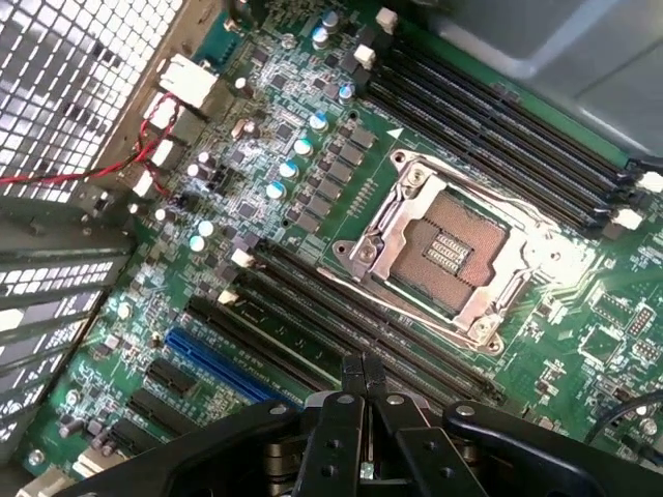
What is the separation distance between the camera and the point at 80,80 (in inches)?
5.99

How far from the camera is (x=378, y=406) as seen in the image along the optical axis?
0.110 m

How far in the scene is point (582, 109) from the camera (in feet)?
0.640

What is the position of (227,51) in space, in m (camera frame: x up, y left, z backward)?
(0.105, 0.054, -0.211)

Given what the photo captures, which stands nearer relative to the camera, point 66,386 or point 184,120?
point 184,120

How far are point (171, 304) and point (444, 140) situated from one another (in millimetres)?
169

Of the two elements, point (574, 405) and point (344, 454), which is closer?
point (344, 454)

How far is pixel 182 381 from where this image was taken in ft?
0.706

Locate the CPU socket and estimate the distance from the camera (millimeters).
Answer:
(451, 253), 209 millimeters

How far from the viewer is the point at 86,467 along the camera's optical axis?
21.2cm

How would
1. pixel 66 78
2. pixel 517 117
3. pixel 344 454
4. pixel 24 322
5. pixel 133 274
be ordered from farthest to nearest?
pixel 133 274 → pixel 517 117 → pixel 24 322 → pixel 66 78 → pixel 344 454

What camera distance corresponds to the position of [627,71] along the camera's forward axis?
0.158 m

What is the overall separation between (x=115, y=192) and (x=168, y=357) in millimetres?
93

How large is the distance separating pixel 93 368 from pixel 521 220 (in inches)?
9.61

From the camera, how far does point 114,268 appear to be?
214 mm

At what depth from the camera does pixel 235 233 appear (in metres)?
0.218

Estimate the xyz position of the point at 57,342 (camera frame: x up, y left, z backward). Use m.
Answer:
(-0.046, 0.141, -0.209)

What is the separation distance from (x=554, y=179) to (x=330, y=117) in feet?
0.385
